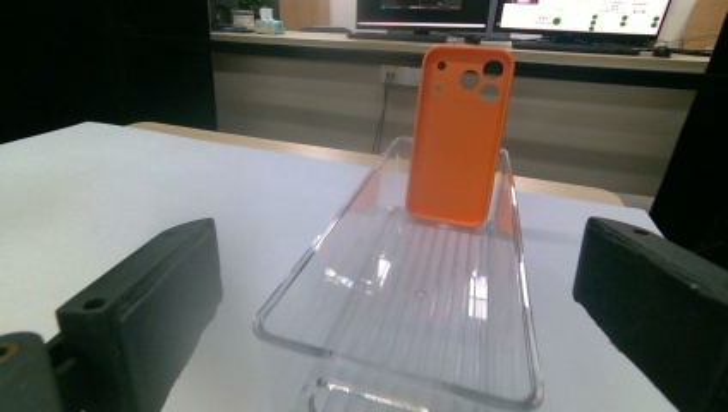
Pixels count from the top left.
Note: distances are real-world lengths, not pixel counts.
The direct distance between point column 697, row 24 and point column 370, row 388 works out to two thousand one hundred fourteen millimetres.
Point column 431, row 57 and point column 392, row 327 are two hundred twenty-five millimetres apart.
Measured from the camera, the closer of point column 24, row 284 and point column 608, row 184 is point column 24, row 284.
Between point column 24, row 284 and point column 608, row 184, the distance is one thousand six hundred ninety-four millimetres.
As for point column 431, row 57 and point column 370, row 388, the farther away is point column 431, row 57.
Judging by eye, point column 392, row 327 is two hundred thirty-four millimetres from the camera.
